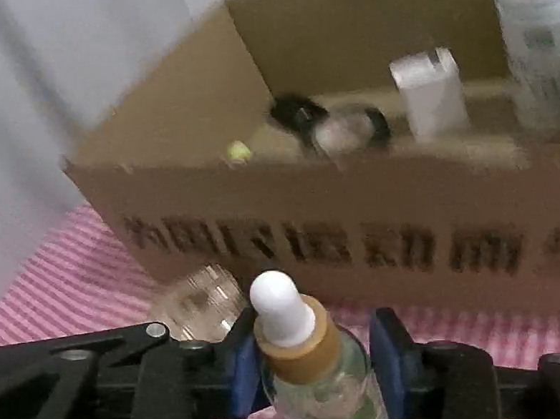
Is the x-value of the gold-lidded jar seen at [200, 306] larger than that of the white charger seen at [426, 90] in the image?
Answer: No.
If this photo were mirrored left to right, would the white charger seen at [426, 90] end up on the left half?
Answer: Yes.
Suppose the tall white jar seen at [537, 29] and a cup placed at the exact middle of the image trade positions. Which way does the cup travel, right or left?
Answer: Right.
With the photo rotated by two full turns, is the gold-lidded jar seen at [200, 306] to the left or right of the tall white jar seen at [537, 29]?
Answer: Left.
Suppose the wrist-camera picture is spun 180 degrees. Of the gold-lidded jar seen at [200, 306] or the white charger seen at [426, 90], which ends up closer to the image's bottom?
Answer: The white charger.
